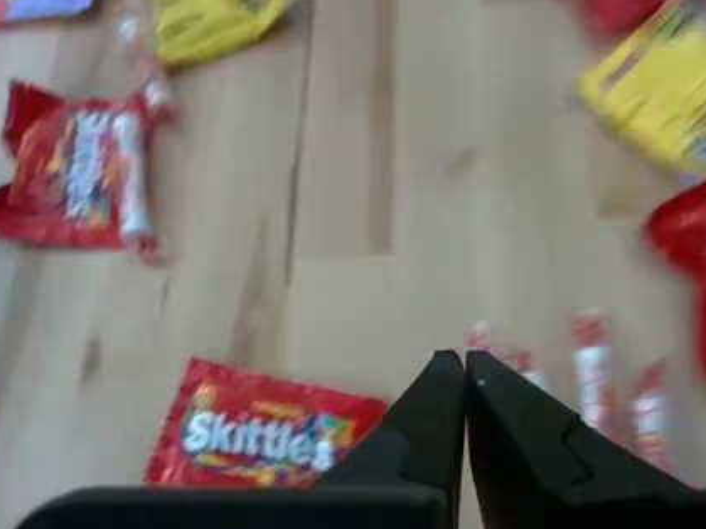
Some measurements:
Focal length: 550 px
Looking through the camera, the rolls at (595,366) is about 189mm away.
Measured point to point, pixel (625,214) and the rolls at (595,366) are 69mm apart.
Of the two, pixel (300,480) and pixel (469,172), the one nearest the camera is pixel (300,480).
